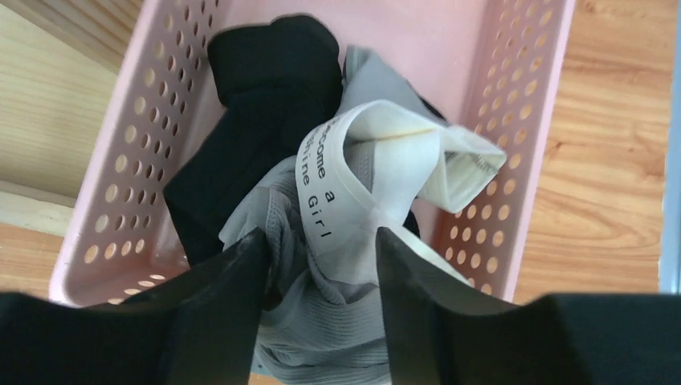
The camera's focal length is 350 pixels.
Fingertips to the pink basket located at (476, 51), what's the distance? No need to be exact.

21 centimeters

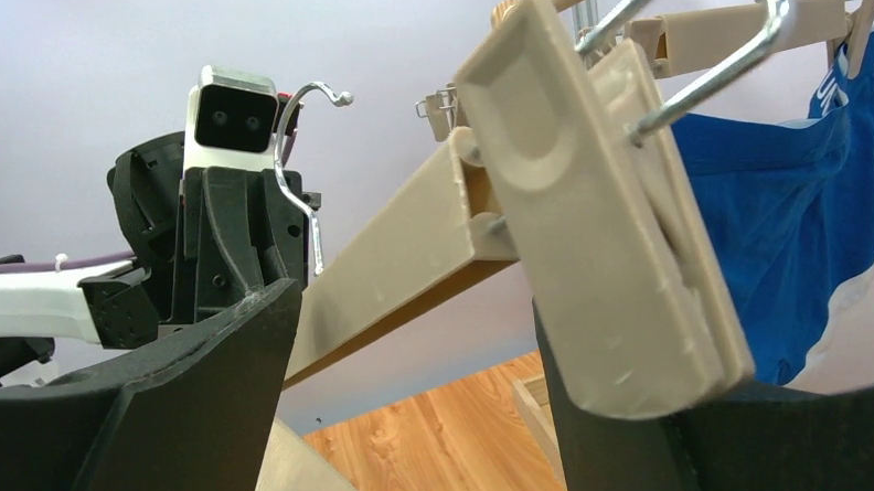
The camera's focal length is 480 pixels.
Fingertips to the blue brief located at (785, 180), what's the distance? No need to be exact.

23 centimeters

